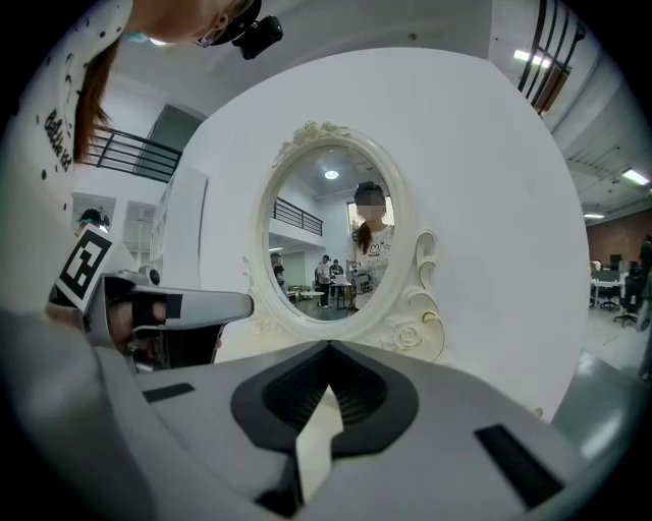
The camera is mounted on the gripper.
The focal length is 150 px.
Taking 90in as the threshold, is the point at 203,157 beyond it from the camera? -> No
Could you work out the distance between the point at 361,312 and the point at 282,184? -> 20.1in
Along the viewing direction, how far away is the point at 291,283? -> 19.4in
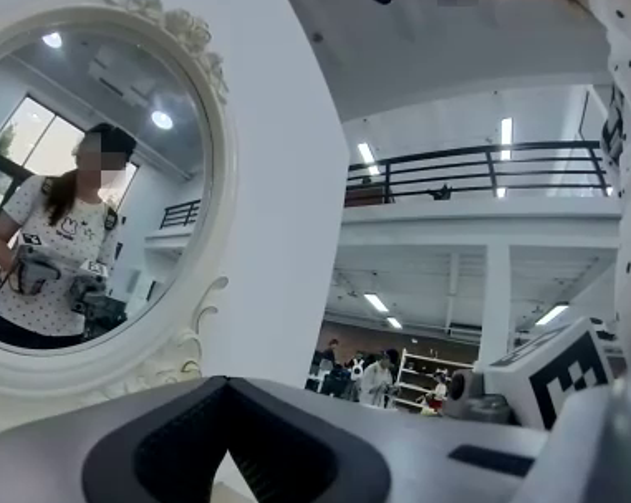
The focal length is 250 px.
Taking 300in as the threshold, is the point at 355,214 beyond it from the camera? -> No
Could you work out the distance between the point at 438,205 and the point at 25,406? -> 127.6in
Along the viewing direction, how far away is the point at 438,205? -> 110.7in
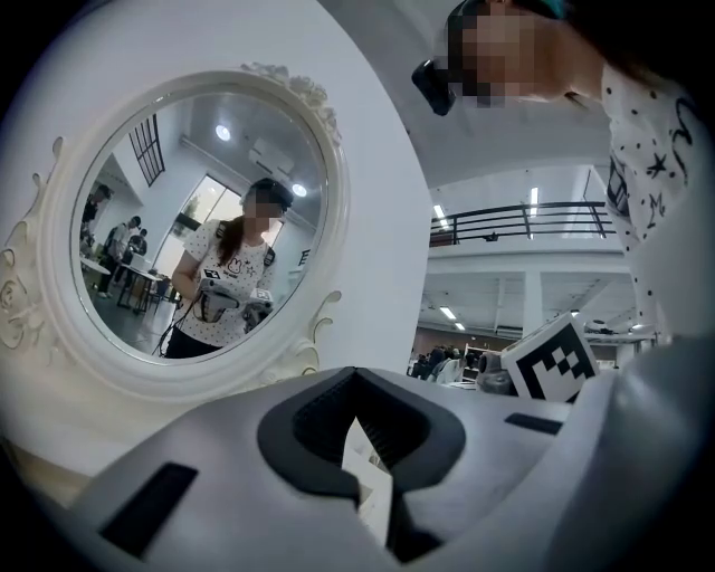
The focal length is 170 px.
Taking 300in as the threshold, is the point at 489,202 beyond it from the camera? -> No
Could you work out the distance between the point at 489,202 and the point at 503,277? -> 114.4in
Along the viewing direction, how far away is the point at 399,333? -> 25.9in
